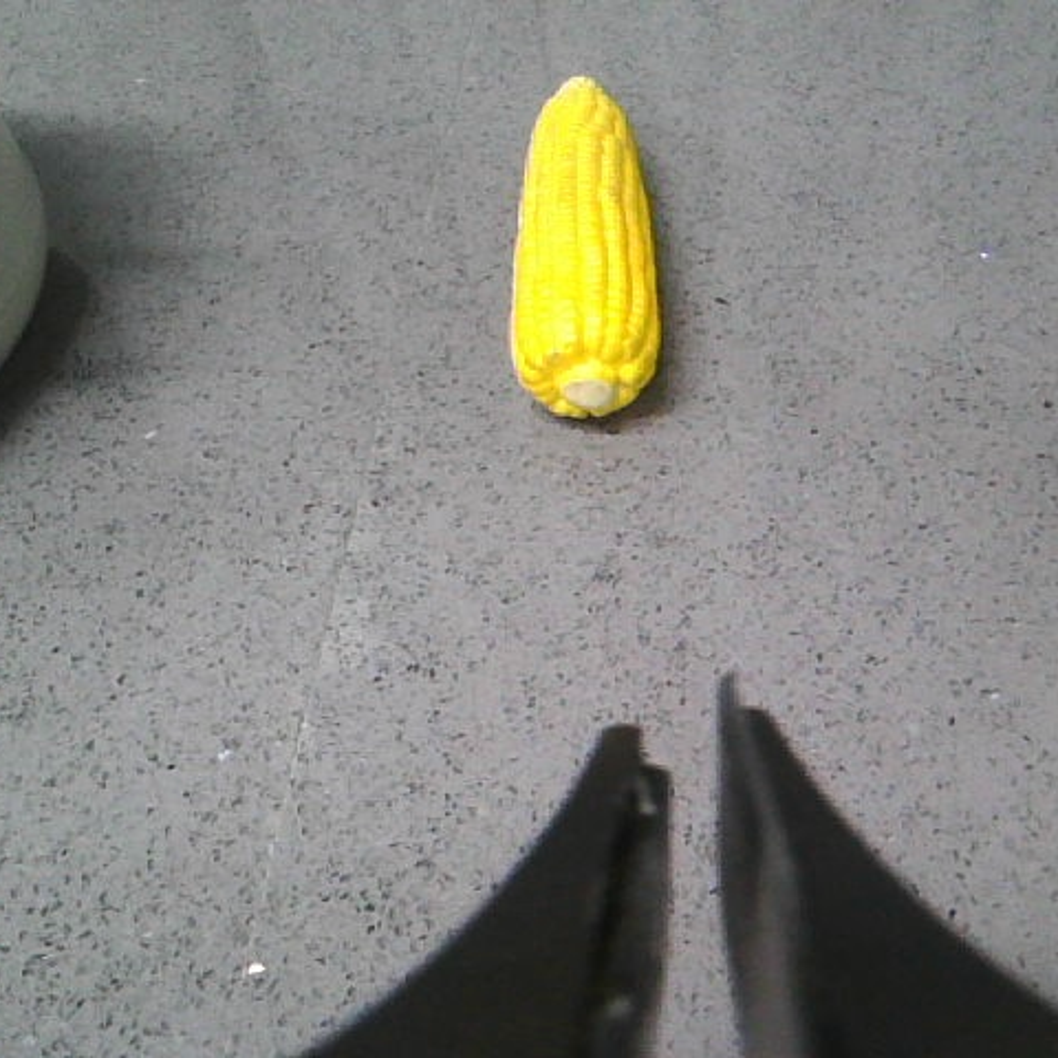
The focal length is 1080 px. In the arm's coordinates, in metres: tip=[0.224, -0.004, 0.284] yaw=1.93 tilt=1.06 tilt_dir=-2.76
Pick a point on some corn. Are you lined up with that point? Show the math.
Corn: at (589, 245)
Going straight down, the gripper lands: below the picture
Offset right in the picture ≈ -0.037 m
Offset up in the picture ≈ 0.261 m
Picture right, in the arm's axes = (cos(yaw), sin(yaw)) = (cos(1.93), sin(1.93)) = (-0.352, 0.936)
Picture up, in the arm's axes = (-sin(yaw), cos(yaw)) = (-0.936, -0.352)
Move = offset right × picture right + offset up × picture up = -0.037 × (-0.352, 0.936) + 0.261 × (-0.936, -0.352) = (-0.231, -0.127) m
New position = tip + move = (0.224, -0.004) + (-0.231, -0.127) = (-0.007, -0.131) m
Length of the move = √((-0.231)² + (-0.127)²) = 0.264 m
Lined up (within 0.02 m)? 0.264 ≥ 0.02, so no
